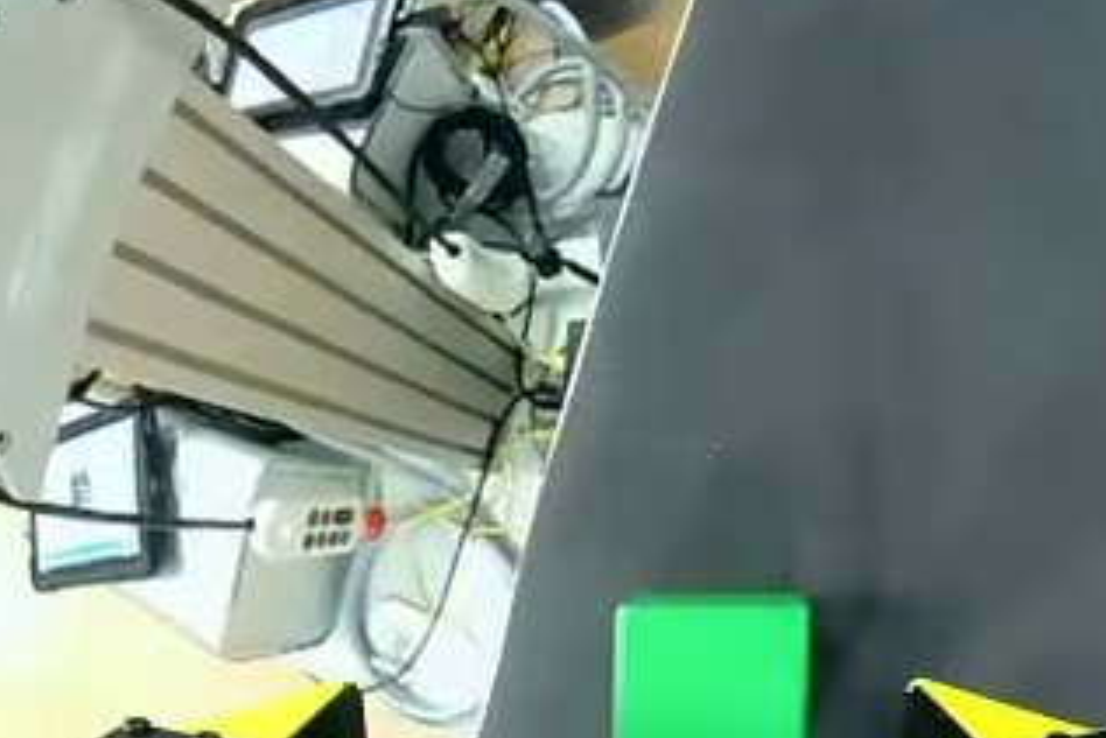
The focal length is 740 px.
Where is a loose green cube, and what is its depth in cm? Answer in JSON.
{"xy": [708, 694], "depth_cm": 10.3}
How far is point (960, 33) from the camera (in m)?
0.145
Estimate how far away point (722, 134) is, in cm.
14.9
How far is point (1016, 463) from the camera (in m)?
0.131
